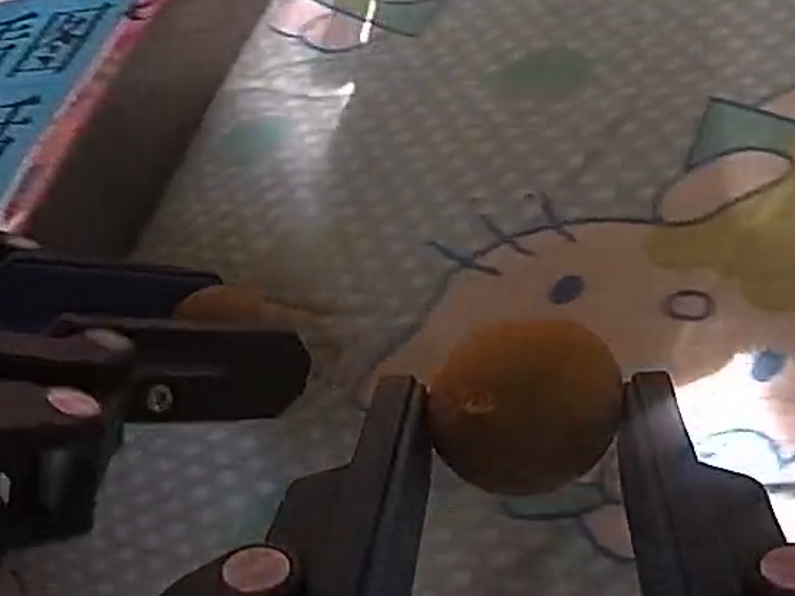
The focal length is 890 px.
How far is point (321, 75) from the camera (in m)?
0.249
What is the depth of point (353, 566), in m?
0.078
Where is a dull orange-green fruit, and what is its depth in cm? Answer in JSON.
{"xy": [526, 396], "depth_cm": 10.9}
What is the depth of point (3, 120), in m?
0.277
